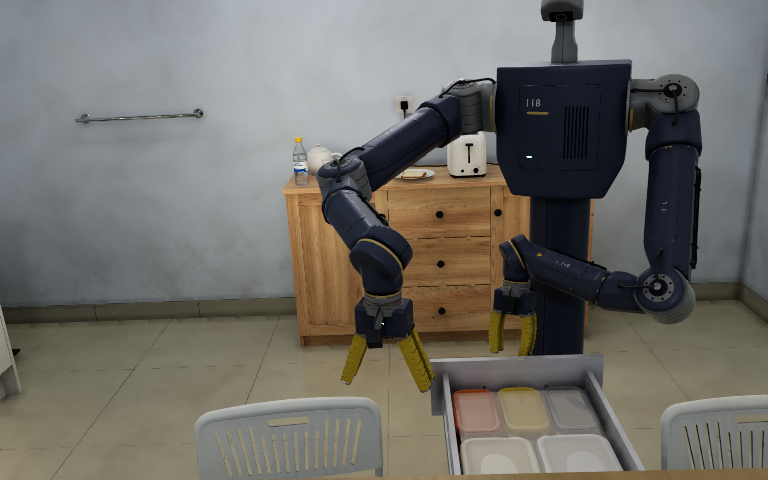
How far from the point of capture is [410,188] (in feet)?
9.603

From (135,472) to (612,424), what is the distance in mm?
1759

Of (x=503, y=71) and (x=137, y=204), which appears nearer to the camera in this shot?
(x=503, y=71)

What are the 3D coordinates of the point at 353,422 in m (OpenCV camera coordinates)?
(-0.061, 0.367, 1.325)

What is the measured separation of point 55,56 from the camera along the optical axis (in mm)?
3214

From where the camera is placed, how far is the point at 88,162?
3375 mm

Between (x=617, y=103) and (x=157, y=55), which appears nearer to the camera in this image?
(x=617, y=103)

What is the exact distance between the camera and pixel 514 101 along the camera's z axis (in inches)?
61.13

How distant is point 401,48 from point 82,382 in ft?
7.032

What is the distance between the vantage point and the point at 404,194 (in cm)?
294.9

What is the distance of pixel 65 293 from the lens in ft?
11.837

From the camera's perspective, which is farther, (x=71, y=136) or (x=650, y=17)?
(x=71, y=136)

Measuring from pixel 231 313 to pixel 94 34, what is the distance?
5.120 feet

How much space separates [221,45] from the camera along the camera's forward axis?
3.177 metres

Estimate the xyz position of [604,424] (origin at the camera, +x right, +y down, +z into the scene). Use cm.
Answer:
(46.5, 38.9, 139.0)

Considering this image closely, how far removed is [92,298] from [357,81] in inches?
73.73

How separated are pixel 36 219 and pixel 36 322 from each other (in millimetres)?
599

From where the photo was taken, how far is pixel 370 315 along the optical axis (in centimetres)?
109.0

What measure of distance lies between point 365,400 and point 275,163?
2212 millimetres

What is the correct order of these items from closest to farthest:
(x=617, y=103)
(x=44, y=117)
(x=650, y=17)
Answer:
(x=617, y=103) → (x=650, y=17) → (x=44, y=117)

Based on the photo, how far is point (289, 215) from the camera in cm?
299.3

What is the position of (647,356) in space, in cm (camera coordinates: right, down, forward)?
(118.8, 52.5, 297.4)

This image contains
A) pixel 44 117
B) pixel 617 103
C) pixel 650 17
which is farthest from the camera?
pixel 44 117
